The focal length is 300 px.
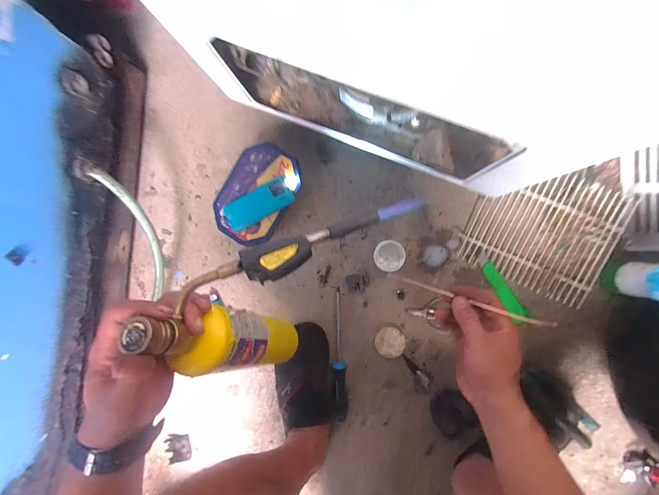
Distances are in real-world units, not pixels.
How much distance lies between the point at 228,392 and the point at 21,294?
38.0 cm

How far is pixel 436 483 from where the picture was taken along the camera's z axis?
1.889 feet

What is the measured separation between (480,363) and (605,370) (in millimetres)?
394

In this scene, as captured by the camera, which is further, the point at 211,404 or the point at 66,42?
the point at 211,404

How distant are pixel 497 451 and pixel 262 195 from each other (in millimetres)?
481

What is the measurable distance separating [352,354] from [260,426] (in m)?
0.240

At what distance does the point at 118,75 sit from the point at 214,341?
522 millimetres

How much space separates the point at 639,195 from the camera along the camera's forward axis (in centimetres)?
53.7

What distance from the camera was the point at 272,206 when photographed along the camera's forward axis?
531 mm

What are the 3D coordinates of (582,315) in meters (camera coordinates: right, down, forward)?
(0.460, 0.124, 0.551)

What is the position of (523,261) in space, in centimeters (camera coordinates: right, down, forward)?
(35.6, 2.6, 55.5)

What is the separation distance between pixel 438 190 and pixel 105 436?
574 millimetres

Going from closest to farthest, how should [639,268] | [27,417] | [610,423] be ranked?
[27,417] → [639,268] → [610,423]

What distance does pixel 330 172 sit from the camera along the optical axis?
0.600 meters

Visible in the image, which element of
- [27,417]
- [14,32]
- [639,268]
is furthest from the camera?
[639,268]

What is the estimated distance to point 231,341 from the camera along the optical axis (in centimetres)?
30.4

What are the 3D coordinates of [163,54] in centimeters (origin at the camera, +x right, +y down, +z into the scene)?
(-34.3, -39.8, 62.4)

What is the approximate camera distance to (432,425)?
57.2 cm

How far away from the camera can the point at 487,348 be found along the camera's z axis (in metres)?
0.351

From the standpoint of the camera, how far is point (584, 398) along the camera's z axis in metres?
0.555

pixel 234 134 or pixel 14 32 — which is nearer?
pixel 14 32

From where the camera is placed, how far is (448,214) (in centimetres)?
57.1

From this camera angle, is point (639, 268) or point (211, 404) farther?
point (211, 404)
